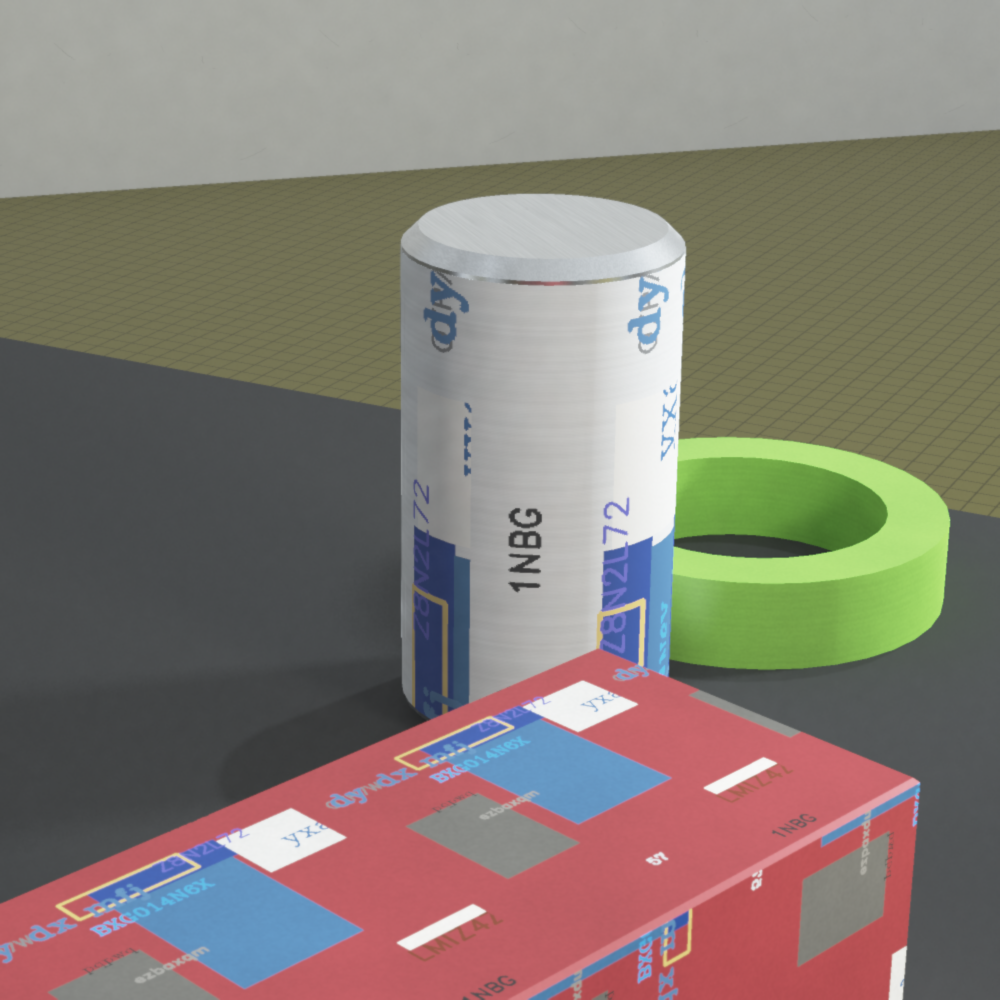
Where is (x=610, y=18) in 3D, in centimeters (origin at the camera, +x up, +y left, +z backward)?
(74.4, -17.1, -380.7)

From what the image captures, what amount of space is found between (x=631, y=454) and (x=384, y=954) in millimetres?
254

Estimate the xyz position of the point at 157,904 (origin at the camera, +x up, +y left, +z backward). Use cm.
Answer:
(-5.5, 4.6, -33.4)

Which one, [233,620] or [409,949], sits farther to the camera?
[233,620]

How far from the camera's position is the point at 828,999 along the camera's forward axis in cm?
36.9

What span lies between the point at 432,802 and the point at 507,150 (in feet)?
11.535

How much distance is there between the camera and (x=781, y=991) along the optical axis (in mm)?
359

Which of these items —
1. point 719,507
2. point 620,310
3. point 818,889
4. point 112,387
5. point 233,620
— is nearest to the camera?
point 818,889

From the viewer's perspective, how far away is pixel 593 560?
568mm

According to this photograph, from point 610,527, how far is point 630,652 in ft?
0.112

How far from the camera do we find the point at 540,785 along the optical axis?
1.205 ft

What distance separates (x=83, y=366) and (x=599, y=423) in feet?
1.136

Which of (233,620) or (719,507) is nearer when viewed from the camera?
(233,620)

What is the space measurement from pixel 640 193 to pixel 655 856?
3.363 m

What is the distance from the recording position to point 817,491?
0.706 m

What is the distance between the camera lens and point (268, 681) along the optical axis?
62.3 centimetres

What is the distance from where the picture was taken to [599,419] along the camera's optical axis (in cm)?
55.5

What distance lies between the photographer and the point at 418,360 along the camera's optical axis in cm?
56.4

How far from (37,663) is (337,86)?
3146 millimetres

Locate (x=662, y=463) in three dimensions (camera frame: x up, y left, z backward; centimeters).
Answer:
(0.9, -3.8, -57.4)

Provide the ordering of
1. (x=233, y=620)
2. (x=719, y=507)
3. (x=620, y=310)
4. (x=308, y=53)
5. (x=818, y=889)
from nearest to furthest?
(x=818, y=889) < (x=620, y=310) < (x=233, y=620) < (x=719, y=507) < (x=308, y=53)

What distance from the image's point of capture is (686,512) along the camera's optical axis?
714mm

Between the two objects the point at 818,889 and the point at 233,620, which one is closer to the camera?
the point at 818,889
